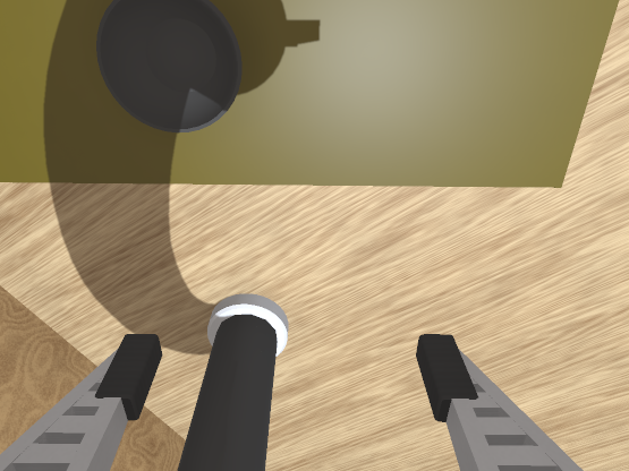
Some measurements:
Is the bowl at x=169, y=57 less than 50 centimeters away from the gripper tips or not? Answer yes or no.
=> Yes.
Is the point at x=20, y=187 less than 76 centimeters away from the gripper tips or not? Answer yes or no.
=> Yes.
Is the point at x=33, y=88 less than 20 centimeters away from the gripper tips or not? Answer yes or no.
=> No.
